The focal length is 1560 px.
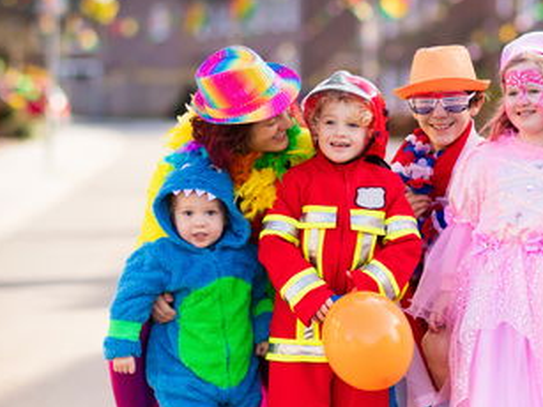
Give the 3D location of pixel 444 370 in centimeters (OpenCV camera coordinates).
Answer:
(64, 62, 574)

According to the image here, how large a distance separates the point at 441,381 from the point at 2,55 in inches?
2630

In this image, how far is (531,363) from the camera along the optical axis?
17.9 ft

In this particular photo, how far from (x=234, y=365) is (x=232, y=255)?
39cm

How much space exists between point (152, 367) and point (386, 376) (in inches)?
35.8

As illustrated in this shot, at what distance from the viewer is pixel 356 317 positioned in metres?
5.07

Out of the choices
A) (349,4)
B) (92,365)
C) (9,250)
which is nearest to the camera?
(92,365)

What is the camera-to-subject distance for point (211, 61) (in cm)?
565

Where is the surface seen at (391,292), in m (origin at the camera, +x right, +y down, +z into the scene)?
(0.42, 0.31, 5.40)

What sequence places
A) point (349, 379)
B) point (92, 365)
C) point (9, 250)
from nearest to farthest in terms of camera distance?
point (349, 379)
point (92, 365)
point (9, 250)

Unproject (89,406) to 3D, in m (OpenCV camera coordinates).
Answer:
(-0.93, 1.03, 7.97)

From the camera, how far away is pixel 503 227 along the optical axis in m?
5.50

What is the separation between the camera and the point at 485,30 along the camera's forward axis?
5081 cm

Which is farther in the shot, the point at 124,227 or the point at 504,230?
the point at 124,227

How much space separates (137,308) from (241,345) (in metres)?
0.39

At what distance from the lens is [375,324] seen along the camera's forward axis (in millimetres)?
5055

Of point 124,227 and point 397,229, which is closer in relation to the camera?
point 397,229

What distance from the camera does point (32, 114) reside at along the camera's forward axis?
48790 mm

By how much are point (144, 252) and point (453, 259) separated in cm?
112

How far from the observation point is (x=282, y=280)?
5351 millimetres

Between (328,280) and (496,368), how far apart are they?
2.20 ft

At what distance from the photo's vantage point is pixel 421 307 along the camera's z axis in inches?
223

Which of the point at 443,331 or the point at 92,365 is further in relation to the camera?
the point at 92,365
